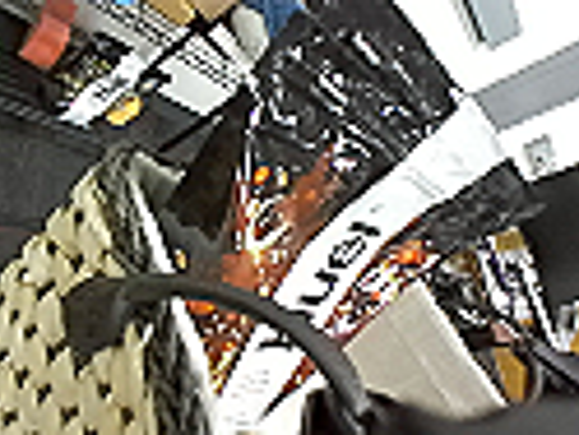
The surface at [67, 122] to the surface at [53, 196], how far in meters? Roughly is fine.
approx. 0.2 m
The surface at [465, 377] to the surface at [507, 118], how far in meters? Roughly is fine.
approx. 2.2 m
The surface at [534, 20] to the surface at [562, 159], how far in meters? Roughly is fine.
approx. 1.6 m
